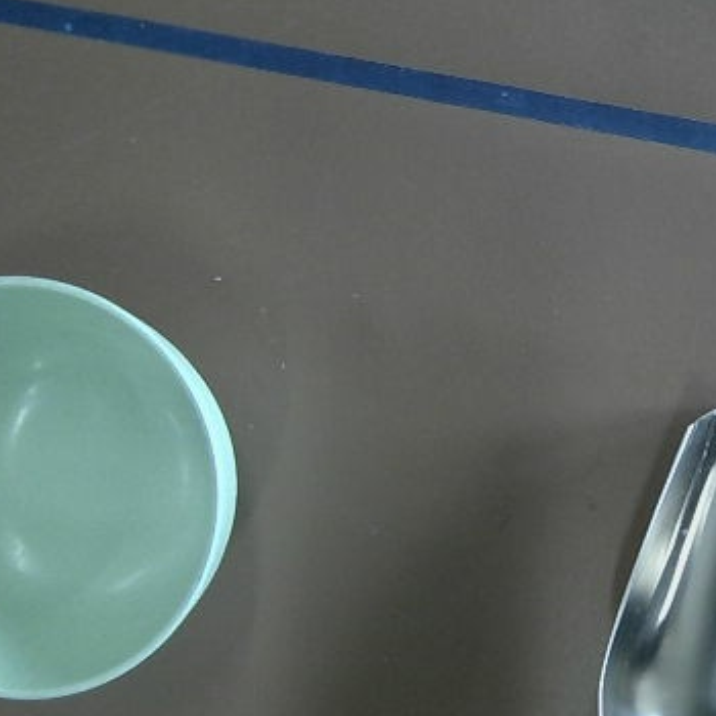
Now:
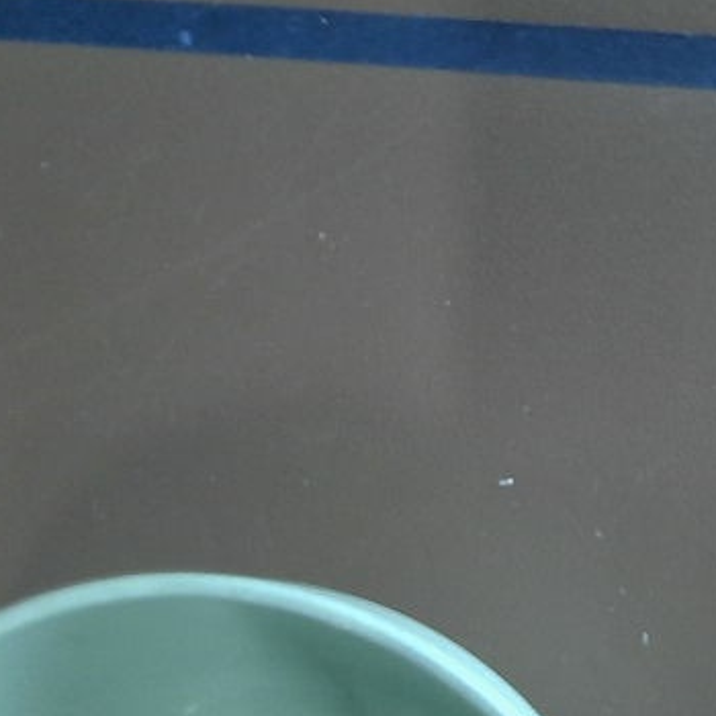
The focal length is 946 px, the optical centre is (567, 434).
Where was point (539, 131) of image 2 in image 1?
[248, 96]
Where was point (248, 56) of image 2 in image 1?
[101, 40]
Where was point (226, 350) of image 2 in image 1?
[77, 196]
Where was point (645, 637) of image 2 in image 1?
[282, 364]
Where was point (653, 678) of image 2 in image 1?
[285, 386]
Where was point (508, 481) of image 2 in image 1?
[218, 279]
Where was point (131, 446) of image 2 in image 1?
[23, 243]
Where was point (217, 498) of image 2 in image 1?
[67, 274]
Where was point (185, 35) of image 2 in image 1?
[68, 25]
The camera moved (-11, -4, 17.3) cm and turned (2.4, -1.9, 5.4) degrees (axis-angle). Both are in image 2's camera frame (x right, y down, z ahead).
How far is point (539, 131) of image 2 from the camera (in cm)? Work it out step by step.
Same point in image 1: (248, 96)
Lens distortion: small
Without the rotation = (248, 96) rotated by (-2.4, 1.9, -5.4) degrees = (259, 173)
Parallax in x = 259 - 539 = -280 px
Pixels from centre = 259 - 567 = -308 px
Depth = (focal length * move right - pixels from centre * move ahead) / parallax = (946 * (-11) - (-308) * 17.3) / (-280) = (-10406 - (-5328.4)) / (-280) = -5077.6 / (-280) = 18.1 cm
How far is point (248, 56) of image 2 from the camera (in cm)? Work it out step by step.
Same point in image 1: (101, 40)
Lens distortion: small
Without the rotation = (101, 40) rotated by (-2.4, 1.9, -5.4) degrees = (114, 134)
Parallax in x = 114 - 248 = -134 px
Pixels from centre = 114 - 567 = -453 px
Depth = (focal length * move right - pixels from centre * move ahead) / parallax = (946 * (-11) - (-453) * 17.3) / (-134) = (-10406 - (-7836.9)) / (-134) = -2569.1 / (-134) = 19.2 cm
